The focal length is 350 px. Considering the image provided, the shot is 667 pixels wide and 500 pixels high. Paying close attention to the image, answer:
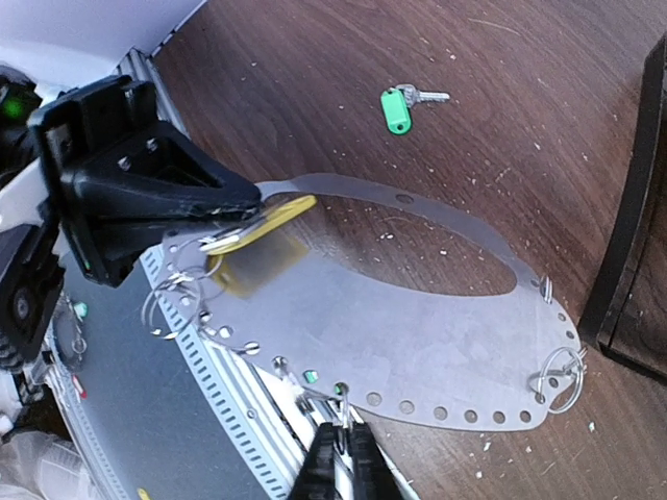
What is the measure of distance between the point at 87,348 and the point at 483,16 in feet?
2.388

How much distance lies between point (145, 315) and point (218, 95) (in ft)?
0.995

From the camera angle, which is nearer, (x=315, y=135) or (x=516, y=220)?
(x=516, y=220)

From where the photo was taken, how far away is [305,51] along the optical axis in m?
0.364

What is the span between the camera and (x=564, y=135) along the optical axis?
267mm

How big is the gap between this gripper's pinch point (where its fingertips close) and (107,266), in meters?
0.138

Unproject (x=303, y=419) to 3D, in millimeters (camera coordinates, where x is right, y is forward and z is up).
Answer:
(-36, 336, -178)

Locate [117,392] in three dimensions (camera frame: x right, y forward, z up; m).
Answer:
(-0.341, 0.442, -0.223)

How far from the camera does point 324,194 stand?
34.3 centimetres

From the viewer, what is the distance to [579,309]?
255 millimetres

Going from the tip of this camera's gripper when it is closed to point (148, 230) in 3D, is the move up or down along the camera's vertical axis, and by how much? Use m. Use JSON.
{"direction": "up", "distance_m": 0.062}

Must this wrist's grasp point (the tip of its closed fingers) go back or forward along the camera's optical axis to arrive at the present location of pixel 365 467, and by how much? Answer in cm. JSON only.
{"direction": "back", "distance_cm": 2.4}

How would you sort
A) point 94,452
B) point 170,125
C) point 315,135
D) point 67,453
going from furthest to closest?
point 67,453 → point 94,452 → point 315,135 → point 170,125

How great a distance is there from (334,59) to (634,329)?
40.1 cm

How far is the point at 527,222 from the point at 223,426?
15.41 inches

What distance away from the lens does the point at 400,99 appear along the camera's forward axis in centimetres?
31.7

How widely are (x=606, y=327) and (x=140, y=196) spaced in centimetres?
34.1

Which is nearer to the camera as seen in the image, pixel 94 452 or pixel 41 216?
pixel 41 216

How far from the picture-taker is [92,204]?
0.127 meters

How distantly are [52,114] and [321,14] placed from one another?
13.84 inches

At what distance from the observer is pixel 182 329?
1.281ft

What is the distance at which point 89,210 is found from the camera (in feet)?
0.422

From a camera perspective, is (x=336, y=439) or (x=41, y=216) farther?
(x=41, y=216)

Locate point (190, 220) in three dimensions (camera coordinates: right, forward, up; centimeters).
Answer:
(-6.2, 13.9, 1.1)

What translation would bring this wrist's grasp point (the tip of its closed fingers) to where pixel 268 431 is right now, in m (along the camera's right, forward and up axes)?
(-0.078, 0.257, -0.148)

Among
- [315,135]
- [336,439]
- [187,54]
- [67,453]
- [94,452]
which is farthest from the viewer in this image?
[67,453]

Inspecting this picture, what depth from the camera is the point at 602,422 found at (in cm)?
23.6
